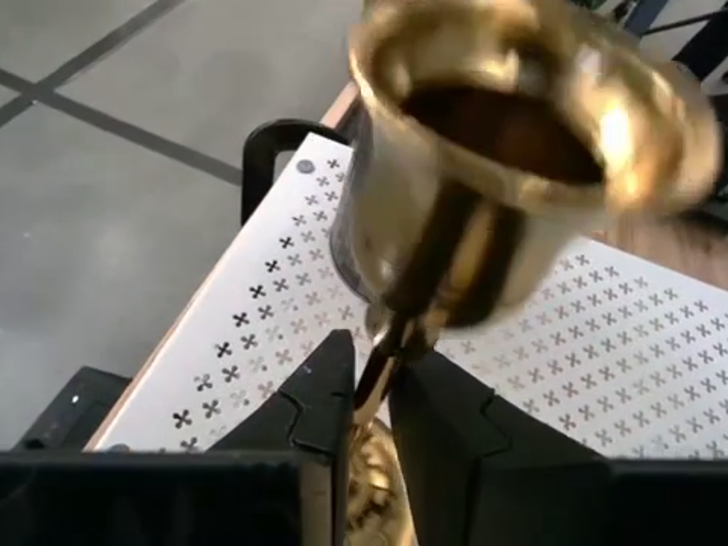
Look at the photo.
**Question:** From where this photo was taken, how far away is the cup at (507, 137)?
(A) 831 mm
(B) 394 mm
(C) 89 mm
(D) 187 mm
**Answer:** (C)

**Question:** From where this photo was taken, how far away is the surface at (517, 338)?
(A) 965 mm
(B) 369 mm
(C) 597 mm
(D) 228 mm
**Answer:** (D)

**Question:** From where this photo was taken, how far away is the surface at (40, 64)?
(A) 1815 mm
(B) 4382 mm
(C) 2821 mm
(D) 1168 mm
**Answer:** (A)

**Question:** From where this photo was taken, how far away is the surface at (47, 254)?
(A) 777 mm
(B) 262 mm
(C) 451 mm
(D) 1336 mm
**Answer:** (D)

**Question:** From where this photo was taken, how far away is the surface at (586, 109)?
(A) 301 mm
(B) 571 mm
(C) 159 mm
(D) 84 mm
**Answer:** (D)

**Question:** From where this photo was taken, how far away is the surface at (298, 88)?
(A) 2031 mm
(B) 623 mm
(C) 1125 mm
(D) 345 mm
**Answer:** (A)

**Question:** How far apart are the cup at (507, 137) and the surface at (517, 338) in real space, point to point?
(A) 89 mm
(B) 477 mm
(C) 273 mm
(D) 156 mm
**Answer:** (D)

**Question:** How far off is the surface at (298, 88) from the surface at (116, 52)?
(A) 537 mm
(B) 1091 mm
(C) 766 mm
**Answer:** (C)

